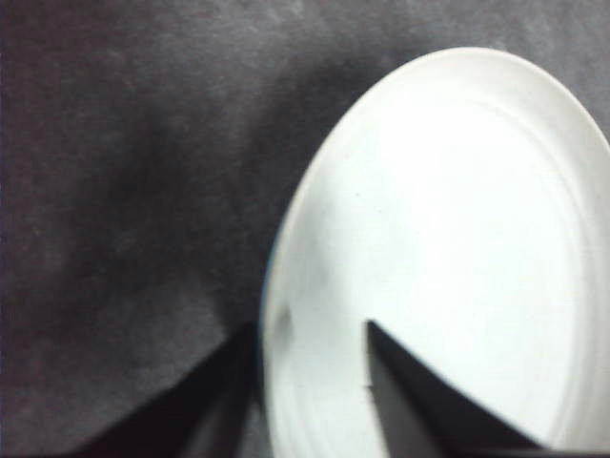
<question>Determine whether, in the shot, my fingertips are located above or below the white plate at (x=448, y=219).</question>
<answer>Below.</answer>
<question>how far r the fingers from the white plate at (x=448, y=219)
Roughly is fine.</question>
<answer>9 centimeters.</answer>
